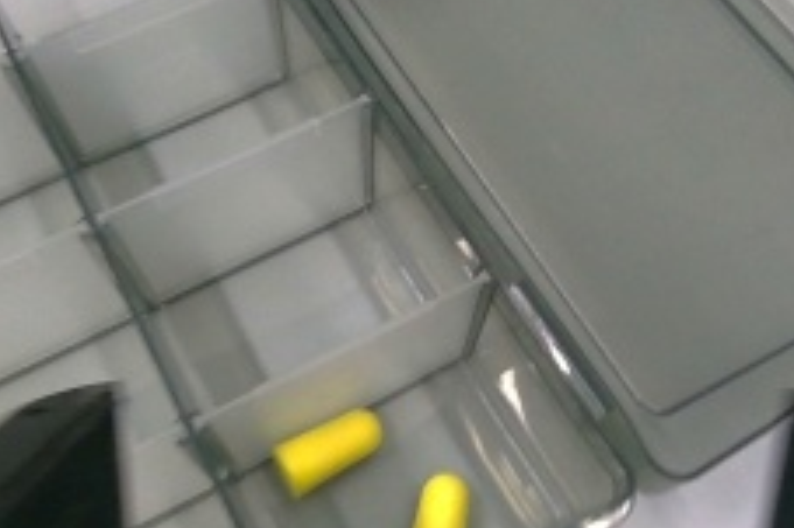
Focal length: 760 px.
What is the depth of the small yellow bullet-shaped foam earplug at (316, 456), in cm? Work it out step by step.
True size: about 2.4 cm
Edges: (280, 475), (380, 425)
Size in pixels = sqrt((380 - 280)^2 + (475 - 425)^2) = 112 px
Depth = focal length * true size / size in pixels = 760 * 2.4 / 112 = 16.3 cm
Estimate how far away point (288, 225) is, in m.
0.19
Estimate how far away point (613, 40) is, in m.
0.22
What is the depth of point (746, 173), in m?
0.20
